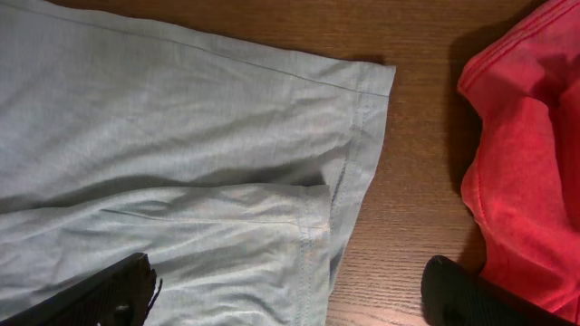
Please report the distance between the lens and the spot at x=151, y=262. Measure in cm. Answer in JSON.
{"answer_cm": 20.9}
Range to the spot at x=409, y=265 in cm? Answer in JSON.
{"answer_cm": 21.1}
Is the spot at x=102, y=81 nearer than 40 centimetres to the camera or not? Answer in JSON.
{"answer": true}
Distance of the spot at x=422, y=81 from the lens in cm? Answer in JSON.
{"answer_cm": 20.3}
